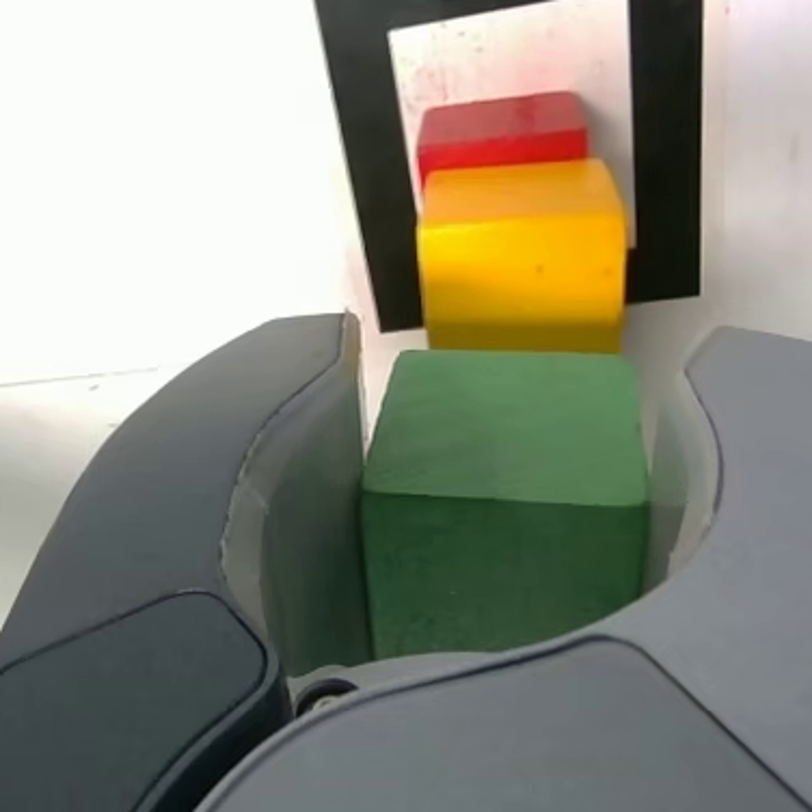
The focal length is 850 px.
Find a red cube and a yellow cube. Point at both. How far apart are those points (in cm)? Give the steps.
Red cube: at (540, 128), depth ≈ 19.7 cm
Yellow cube: at (521, 242), depth ≈ 16.7 cm
Difference in the image plane ≈ 3.4 cm
Depth difference = 19.7 - 16.7 = 3.0 cm
Straight-line distance = √(difference in the image plane² + depth difference²) = √(3.4² + 3.0²) = 4.5 cm
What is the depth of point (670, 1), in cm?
21.0
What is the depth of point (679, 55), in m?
0.217
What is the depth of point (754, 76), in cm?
21.7
